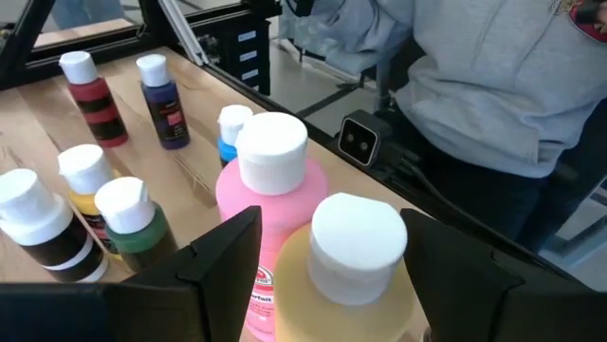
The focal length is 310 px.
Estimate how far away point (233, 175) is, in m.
0.131
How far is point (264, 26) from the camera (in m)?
0.663
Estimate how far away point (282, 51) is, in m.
2.374
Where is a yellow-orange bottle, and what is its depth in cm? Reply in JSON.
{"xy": [85, 167], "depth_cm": 18.9}
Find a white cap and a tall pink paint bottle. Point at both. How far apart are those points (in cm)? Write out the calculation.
White cap: pixel (123, 202), depth ~ 17.0 cm
Tall pink paint bottle: pixel (272, 180), depth ~ 11.8 cm
Gap in the image plane ~ 9.0 cm
Depth gap = 17.0 - 11.8 = 5.2 cm
Total distance = sqrt(gap in the image plane**2 + depth gap**2) = sqrt(9.0**2 + 5.2**2) = 10.4 cm
